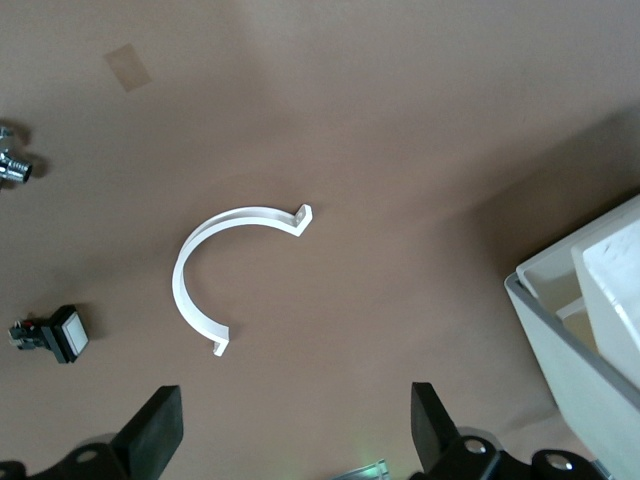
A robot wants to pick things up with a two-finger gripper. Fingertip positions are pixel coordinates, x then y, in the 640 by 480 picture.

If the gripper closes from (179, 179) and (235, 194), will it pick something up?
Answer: No

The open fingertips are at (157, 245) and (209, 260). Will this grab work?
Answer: Yes

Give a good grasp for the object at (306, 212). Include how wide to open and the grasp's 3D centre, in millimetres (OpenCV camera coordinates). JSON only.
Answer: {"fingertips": [[172, 241], [202, 254]], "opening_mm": 32, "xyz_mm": [-135, 3, 385]}

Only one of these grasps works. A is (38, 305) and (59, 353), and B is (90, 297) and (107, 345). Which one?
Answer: A

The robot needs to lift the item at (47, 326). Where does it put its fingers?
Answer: [[4, 333], [92, 329]]

